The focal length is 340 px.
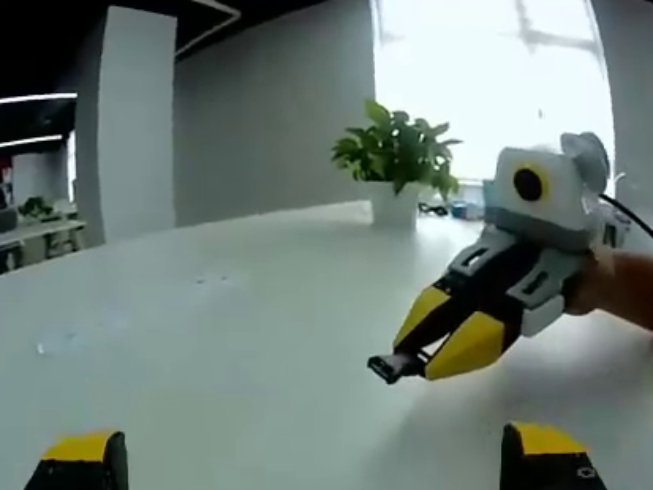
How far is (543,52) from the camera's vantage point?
1.714 meters

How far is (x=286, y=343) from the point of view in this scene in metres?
0.277

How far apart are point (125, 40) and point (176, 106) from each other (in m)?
1.204

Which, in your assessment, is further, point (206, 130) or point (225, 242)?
point (206, 130)

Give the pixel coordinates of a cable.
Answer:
[642, 225]

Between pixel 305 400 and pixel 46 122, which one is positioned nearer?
pixel 305 400

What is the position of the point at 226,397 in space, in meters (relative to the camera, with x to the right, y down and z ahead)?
(-0.066, 0.101, 0.199)

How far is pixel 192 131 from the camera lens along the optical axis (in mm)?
3313

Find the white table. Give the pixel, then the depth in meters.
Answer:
(230,403), 0.193 meters

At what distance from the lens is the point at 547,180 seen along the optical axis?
0.170 m

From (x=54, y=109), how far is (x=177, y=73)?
8.027ft

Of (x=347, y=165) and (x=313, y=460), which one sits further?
(x=347, y=165)

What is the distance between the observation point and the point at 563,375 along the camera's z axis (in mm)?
205

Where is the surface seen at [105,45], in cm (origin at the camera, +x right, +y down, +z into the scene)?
(-185.1, -180.8, 204.0)

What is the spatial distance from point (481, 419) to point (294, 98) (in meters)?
2.895

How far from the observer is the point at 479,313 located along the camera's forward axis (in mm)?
164

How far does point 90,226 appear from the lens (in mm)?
2411

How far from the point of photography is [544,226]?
0.186 m

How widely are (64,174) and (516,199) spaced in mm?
5980

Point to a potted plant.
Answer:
(392, 163)
